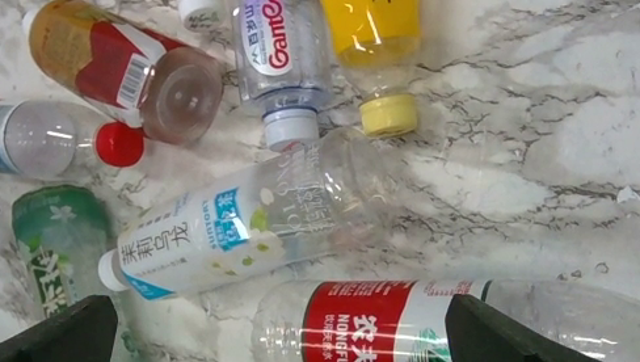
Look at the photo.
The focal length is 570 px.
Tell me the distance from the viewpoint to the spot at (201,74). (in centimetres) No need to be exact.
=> 38 cm
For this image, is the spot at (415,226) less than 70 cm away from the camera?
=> yes
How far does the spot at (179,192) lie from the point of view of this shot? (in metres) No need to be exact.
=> 0.42 m
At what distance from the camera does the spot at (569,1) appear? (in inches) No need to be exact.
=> 12 in
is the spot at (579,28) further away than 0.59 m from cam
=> no
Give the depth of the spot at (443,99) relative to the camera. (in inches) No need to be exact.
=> 13 in
